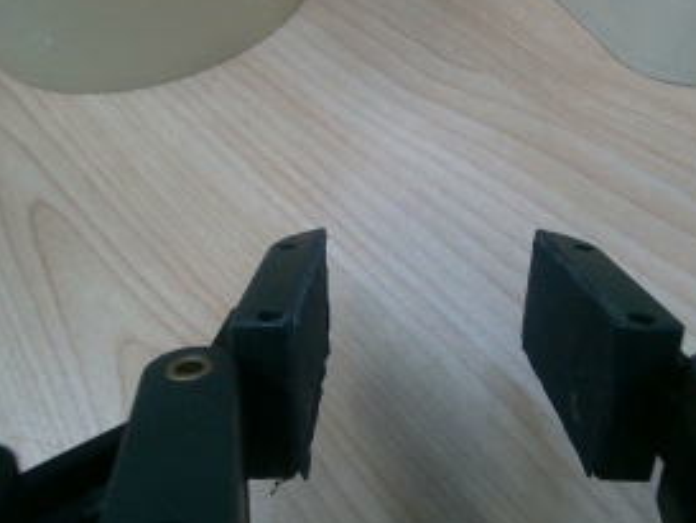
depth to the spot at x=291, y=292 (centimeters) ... 7.9
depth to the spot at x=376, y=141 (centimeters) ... 16.2
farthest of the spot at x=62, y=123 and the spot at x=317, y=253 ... spot at x=62, y=123
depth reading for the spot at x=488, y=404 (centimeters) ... 11.5
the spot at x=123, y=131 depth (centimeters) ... 17.7
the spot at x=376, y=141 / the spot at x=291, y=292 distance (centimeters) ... 9.3
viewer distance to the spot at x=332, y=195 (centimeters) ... 15.2
